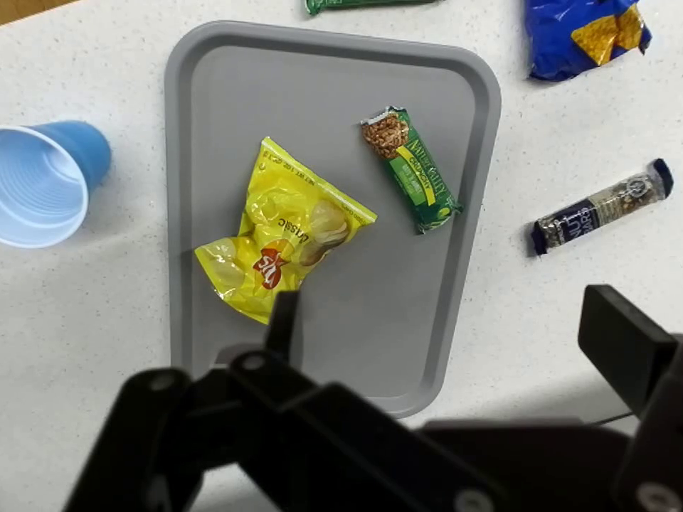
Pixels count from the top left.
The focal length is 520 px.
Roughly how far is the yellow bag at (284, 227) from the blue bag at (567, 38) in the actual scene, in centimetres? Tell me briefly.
The distance from the yellow bag at (284, 227) to the blue bag at (567, 38) is 29.1 centimetres.
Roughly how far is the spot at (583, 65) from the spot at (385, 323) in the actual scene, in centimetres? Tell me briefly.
The distance from the spot at (583, 65) to the spot at (385, 323) is 31.7 centimetres.
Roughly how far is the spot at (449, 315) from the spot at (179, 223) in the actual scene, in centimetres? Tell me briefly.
The distance from the spot at (449, 315) to the spot at (179, 223) is 29.9 centimetres.
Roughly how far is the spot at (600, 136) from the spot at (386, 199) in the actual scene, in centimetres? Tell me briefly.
The distance from the spot at (600, 136) to the spot at (386, 199) is 22.5 centimetres.
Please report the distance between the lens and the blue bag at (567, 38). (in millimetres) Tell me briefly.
The camera sees the blue bag at (567, 38) at a depth of 435 millimetres.
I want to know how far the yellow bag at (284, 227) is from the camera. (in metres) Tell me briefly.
The yellow bag at (284, 227) appears at a camera distance of 0.471 metres.
